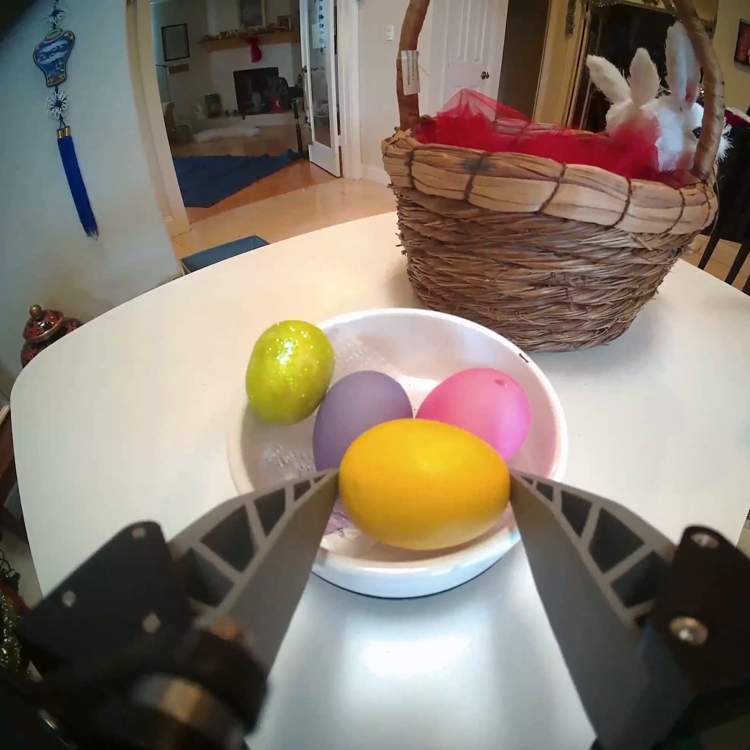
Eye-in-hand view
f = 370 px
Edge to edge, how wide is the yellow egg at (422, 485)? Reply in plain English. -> To fit around the yellow egg at (422, 485), the fingers should spread 2.0 inches.
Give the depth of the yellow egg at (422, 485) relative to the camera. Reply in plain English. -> By my estimate, the yellow egg at (422, 485) is 4.0 inches from the camera.
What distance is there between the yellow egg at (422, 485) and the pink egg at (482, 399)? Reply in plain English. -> The real-world distance between the yellow egg at (422, 485) and the pink egg at (482, 399) is approximately 1.9 inches.
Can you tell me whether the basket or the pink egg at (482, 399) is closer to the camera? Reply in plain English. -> For the basket versus the pink egg at (482, 399), closer to the camera is the pink egg.
